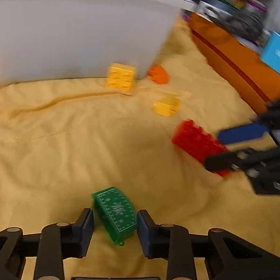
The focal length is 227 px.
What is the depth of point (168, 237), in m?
0.103
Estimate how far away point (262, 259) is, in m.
0.062
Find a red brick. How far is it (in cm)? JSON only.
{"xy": [196, 139], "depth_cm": 21.7}
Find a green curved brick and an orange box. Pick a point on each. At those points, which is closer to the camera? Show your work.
Green curved brick: pixel (115, 215), depth ≈ 15.1 cm
Orange box: pixel (241, 69), depth ≈ 35.6 cm
Depths: 15.1 < 35.6
Closer to the camera: green curved brick
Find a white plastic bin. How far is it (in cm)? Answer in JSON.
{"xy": [69, 24], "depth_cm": 20.2}
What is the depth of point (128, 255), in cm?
15.3
